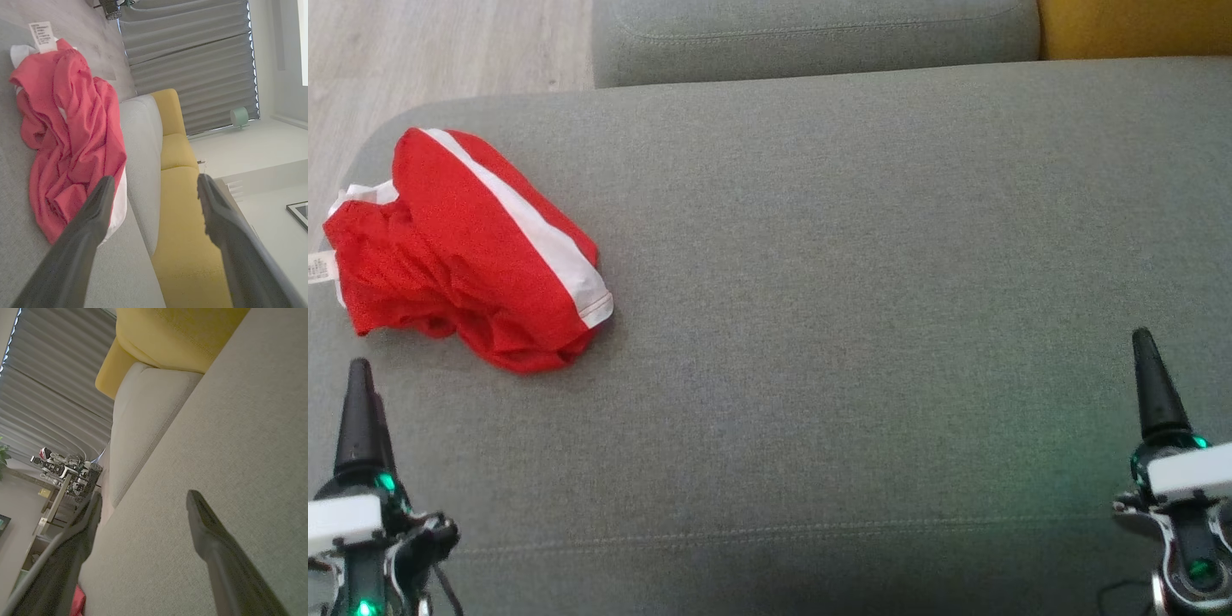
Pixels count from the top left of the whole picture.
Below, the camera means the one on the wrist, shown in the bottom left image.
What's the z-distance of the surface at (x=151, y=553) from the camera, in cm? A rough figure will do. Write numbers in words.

thirty centimetres

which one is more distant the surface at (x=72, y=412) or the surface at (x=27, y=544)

the surface at (x=72, y=412)

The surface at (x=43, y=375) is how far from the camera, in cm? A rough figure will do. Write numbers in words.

two hundred ninety-seven centimetres

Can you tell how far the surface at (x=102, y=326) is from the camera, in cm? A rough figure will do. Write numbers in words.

two hundred eighty centimetres

